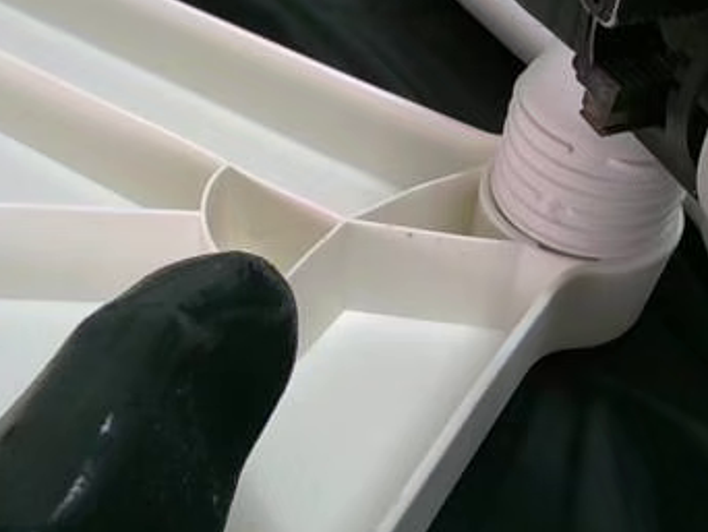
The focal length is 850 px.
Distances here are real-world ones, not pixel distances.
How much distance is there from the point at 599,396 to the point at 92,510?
15.7 centimetres

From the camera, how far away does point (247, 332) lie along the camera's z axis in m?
0.088

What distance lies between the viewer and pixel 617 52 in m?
0.158

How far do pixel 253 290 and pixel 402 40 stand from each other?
10.33 inches

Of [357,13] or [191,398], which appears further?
[357,13]

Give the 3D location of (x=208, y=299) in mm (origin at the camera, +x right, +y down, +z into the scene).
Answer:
(-14, 3, 83)

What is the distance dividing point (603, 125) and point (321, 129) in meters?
0.111

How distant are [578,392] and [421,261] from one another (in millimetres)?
49

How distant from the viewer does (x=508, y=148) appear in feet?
0.673

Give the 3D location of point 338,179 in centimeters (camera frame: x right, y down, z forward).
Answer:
(-0.4, -2.6, 25.0)

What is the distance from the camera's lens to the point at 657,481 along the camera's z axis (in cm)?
18.2

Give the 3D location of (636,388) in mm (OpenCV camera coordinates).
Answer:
(69, 30, 200)

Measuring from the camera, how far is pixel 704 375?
0.203 m

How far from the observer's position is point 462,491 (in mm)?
183

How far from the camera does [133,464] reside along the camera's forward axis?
0.066 meters

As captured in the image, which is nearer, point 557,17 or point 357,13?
point 557,17

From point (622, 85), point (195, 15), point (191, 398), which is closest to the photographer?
point (191, 398)

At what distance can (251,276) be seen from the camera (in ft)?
0.296

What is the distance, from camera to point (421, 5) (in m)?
0.358

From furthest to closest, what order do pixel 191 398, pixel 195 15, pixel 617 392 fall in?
pixel 195 15
pixel 617 392
pixel 191 398

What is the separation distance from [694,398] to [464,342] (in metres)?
0.058

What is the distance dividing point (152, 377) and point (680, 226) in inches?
6.83
